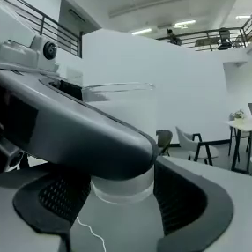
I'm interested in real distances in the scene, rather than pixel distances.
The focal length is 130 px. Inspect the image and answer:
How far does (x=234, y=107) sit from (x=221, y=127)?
292.7 cm

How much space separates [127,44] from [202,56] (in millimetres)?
2058

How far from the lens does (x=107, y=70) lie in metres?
3.574

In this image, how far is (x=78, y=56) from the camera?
3808mm

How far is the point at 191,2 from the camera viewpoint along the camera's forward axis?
4.342 metres

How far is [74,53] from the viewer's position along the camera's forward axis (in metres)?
3.872

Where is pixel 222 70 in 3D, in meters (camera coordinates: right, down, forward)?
(2.458, -1.246, 2.727)

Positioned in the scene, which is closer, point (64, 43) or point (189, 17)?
point (64, 43)

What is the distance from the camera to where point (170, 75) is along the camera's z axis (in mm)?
3105

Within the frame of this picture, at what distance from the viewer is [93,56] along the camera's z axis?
363.3 centimetres

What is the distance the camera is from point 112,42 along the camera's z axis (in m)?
3.353

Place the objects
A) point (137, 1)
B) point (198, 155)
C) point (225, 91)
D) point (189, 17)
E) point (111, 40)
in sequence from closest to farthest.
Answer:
point (198, 155), point (225, 91), point (111, 40), point (137, 1), point (189, 17)

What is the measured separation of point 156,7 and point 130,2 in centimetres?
133.0

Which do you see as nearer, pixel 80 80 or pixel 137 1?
pixel 80 80

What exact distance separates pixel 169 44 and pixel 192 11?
4980 millimetres

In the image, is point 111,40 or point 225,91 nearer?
point 225,91

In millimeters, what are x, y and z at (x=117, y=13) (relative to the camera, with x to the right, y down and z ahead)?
(-396, -5676, 5203)

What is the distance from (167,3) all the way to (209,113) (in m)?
5.639

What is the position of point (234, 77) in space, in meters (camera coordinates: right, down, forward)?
(4.668, -1.796, 4.488)

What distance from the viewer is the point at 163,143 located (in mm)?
2041

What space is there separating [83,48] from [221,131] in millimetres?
4763

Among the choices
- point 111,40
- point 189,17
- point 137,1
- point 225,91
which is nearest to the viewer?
point 225,91

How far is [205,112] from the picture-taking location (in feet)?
10.051
